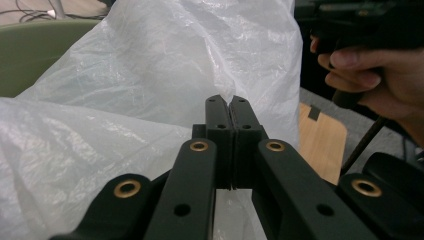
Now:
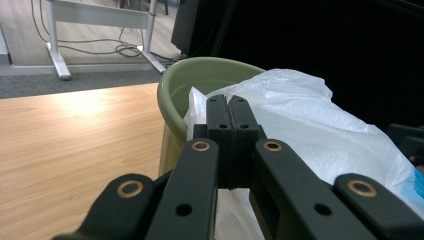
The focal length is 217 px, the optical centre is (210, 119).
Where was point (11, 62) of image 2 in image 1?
out of view
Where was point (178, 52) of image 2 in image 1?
[103, 6]
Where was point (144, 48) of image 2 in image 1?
[56, 11]
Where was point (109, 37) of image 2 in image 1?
[6, 8]
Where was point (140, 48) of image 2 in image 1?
[52, 13]
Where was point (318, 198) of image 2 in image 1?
on the gripper
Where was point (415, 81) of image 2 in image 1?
out of view
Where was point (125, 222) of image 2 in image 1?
on the gripper
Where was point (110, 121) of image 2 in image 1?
out of view
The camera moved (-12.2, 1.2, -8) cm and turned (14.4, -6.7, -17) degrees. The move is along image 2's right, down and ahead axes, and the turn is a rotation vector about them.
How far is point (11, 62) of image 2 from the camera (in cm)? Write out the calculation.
Match in image 1: out of view, so can't triangulate
Estimated depth ~ 138.6 cm
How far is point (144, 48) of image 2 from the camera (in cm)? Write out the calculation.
Match in image 1: (56, 11)
Lens distortion: small
Without the rotation = (56, 11) rotated by (-14.4, 6.7, 17) degrees = (128, 47)
Shift in x = 128 - 144 = -16 px
Pixels from centre = 128 - 210 = -82 px
Depth = (focal length * move right - pixels from centre * move ahead) / shift = (217 * (-12.2) - (-82) * (-8)) / (-16) = (-2647.4 - 656) / (-16) = -3303.4 / (-16) = 206.5 cm
